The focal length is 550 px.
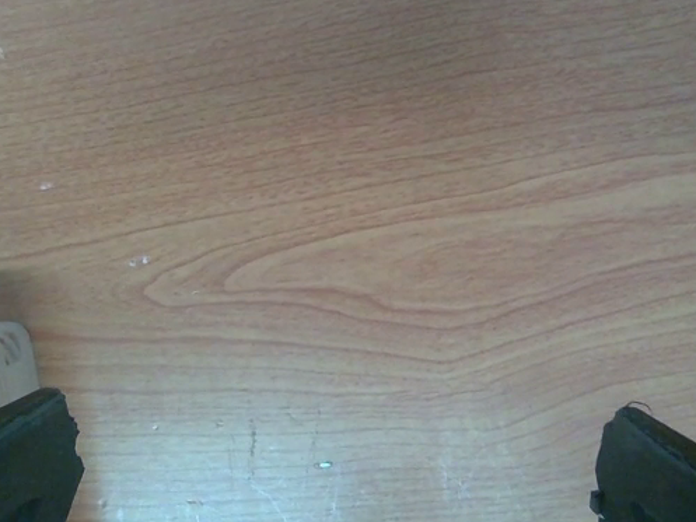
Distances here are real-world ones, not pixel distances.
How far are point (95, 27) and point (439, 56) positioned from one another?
4.16 inches

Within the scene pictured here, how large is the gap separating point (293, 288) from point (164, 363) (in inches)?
1.94

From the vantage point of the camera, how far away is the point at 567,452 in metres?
0.181

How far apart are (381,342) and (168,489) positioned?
0.088 m

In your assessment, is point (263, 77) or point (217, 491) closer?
point (263, 77)

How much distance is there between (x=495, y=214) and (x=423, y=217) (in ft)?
0.072

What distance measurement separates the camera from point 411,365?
0.581ft

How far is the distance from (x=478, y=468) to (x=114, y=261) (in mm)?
136

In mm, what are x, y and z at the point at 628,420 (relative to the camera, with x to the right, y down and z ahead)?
(44, 25, 87)

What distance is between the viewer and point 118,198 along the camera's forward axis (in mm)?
171

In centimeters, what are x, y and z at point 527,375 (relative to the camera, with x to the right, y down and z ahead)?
(5.7, 3.6, 17.7)

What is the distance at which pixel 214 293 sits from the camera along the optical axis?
175 millimetres

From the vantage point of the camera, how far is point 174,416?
0.181m

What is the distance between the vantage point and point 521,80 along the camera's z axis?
16.4 centimetres

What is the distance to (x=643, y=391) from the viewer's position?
177 millimetres

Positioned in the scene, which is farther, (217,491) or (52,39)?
(217,491)

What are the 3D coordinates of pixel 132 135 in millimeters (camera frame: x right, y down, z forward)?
(-67, -39, 168)

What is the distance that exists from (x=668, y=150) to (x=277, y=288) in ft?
0.417

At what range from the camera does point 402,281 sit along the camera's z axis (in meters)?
0.173

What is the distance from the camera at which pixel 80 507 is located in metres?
0.185
